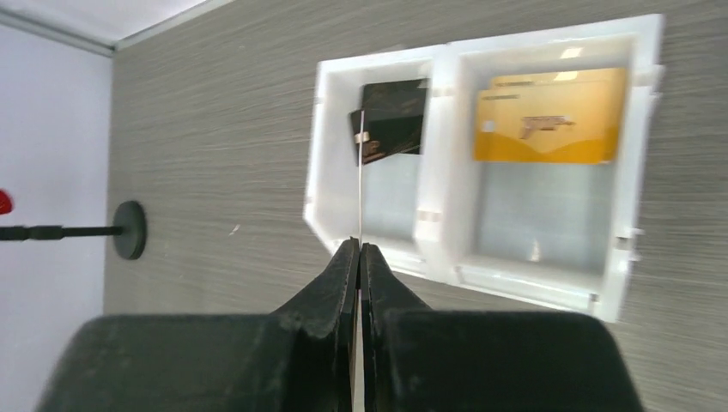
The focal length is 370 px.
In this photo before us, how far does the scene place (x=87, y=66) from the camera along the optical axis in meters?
0.759

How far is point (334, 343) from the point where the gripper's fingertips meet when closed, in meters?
0.103

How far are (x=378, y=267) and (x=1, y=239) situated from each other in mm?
689

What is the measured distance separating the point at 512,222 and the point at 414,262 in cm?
8.8

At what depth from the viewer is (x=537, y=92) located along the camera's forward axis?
0.849 feet

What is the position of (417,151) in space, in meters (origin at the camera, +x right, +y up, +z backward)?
(0.043, 0.047, -0.312)

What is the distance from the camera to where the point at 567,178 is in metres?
0.285

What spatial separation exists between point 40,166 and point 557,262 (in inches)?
35.35

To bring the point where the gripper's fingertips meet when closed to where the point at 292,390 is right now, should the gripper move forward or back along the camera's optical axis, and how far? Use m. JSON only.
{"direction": "back", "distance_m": 0.112}

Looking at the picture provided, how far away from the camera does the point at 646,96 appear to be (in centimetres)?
19.9

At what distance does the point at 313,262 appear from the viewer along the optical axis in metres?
0.433

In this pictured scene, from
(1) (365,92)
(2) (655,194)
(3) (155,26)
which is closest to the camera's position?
(2) (655,194)

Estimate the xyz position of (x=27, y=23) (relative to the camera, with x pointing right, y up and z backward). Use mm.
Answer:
(-617, 334, -671)

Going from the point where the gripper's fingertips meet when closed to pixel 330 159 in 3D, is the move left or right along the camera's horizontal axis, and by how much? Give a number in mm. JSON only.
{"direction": "left", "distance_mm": 30}

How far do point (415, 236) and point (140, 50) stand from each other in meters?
0.695

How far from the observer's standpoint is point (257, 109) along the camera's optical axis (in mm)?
495

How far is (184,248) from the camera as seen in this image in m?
0.588

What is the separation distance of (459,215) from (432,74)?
0.108 metres

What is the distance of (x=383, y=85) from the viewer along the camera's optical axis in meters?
0.334

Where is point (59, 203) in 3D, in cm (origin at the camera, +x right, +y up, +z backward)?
(-61.8, 0.7, -74.1)

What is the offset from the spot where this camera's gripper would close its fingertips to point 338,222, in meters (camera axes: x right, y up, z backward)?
(-0.023, 0.002, -0.209)

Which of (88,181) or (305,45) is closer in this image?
(305,45)

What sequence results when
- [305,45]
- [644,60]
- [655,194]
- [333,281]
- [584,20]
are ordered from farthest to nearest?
[305,45] > [584,20] > [655,194] > [644,60] > [333,281]

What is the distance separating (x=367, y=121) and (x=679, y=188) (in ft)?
0.785

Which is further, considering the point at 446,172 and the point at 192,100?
the point at 192,100

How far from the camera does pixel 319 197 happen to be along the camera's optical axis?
1.094 ft

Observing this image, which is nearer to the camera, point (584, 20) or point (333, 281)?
point (333, 281)
